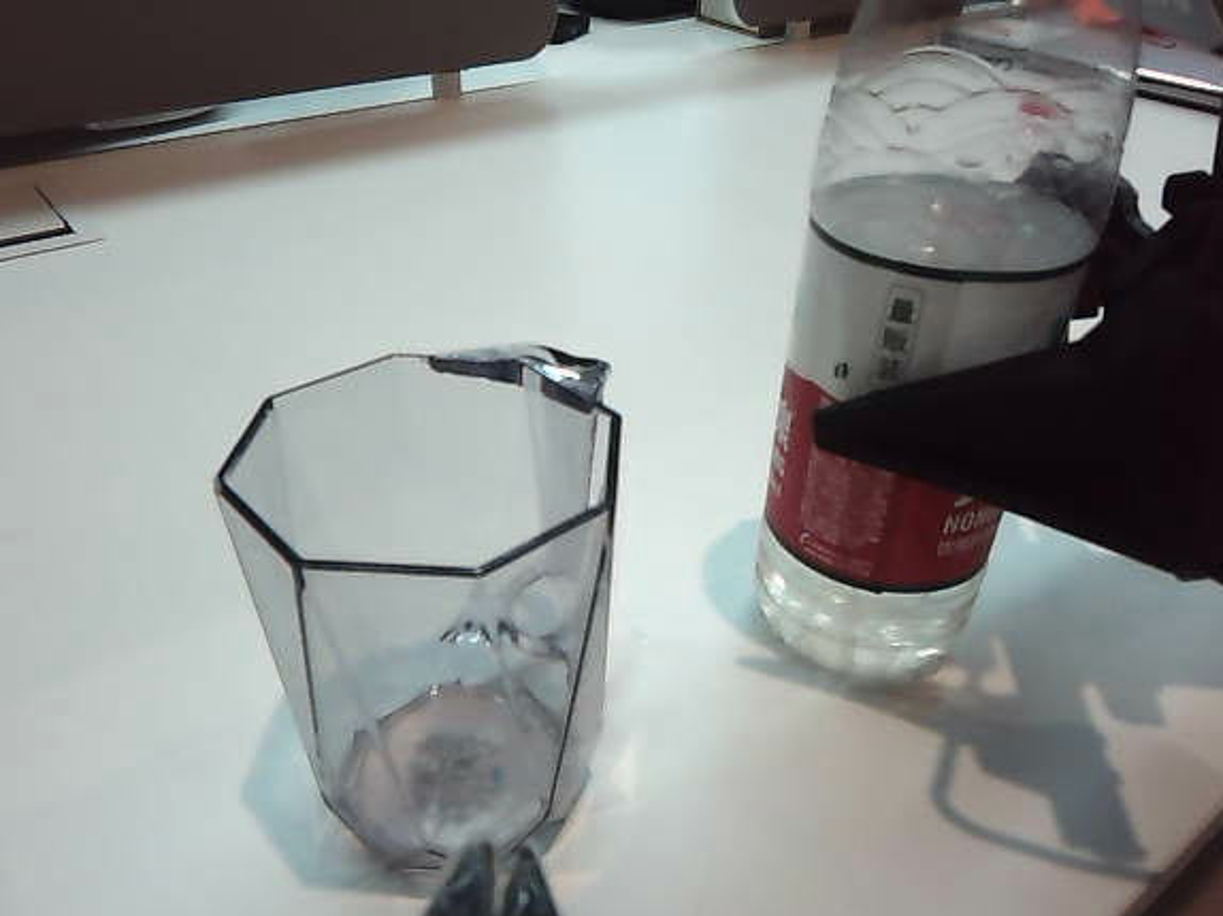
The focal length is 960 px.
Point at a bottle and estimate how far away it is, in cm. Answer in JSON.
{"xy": [974, 126], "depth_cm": 19.6}
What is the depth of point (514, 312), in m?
0.490
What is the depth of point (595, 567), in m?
0.192
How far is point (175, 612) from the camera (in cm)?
31.0
